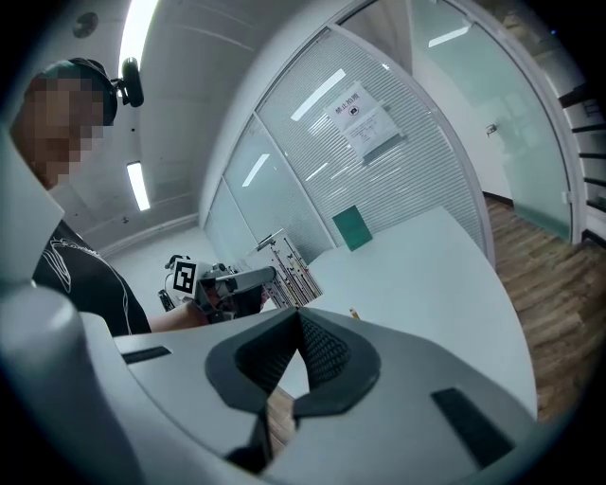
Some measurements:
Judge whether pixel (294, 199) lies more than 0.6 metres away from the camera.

yes

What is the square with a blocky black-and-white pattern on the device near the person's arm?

It is a fiducial marker.

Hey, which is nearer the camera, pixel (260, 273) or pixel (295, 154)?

pixel (260, 273)

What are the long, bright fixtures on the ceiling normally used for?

They are normally used to illuminate the room.

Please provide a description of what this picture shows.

A fisheye view shows a dark-tipped gripper before a white table, with a person in a dark shirt on the left and a glass partition bearing a posted notice behind.

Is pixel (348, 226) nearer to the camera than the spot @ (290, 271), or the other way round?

the spot @ (290, 271)

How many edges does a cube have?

Twelve edges

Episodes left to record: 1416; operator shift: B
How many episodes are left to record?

1416 episodes

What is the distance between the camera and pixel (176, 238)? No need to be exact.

3.1 metres

